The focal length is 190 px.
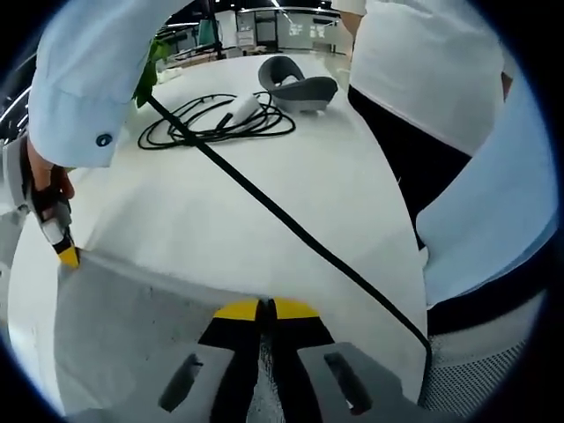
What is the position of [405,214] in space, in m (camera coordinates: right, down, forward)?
(0.148, -0.001, 0.178)

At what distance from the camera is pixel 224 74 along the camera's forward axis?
22.63 inches

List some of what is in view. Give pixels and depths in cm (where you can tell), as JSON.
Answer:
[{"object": "towel", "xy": [132, 344]}, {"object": "black cable", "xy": [291, 225]}, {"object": "table", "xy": [220, 194], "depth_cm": 19.9}, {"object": "white shirt", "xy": [423, 70]}]

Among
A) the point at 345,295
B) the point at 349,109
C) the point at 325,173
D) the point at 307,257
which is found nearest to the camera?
the point at 345,295

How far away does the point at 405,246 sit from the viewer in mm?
156

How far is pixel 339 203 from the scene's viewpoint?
188 mm

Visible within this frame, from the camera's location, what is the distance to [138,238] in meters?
0.17

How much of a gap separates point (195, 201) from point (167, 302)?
113mm

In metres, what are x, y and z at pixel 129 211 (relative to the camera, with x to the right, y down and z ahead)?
(-0.194, -0.004, 0.191)

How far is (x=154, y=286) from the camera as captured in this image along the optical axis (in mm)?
129

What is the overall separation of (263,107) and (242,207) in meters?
0.24

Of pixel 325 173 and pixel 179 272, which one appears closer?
pixel 179 272

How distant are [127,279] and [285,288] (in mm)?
151

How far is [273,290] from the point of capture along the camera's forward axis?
0.14m

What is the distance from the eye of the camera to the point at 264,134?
0.26 m

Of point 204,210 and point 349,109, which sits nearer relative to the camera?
point 204,210

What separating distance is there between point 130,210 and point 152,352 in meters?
0.18

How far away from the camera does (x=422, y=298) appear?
12.3cm
